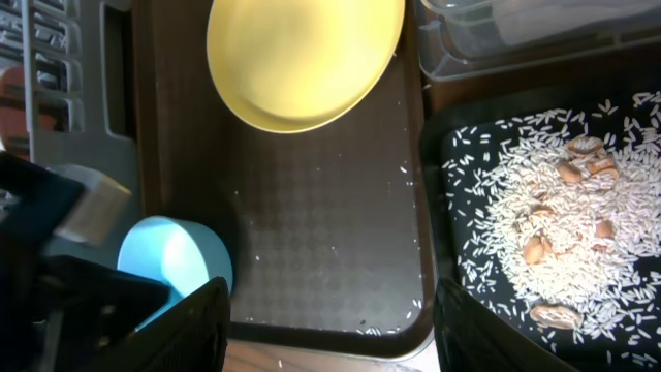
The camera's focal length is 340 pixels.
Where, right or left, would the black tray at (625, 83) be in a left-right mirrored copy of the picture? left
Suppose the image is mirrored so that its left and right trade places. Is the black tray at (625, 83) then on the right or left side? left
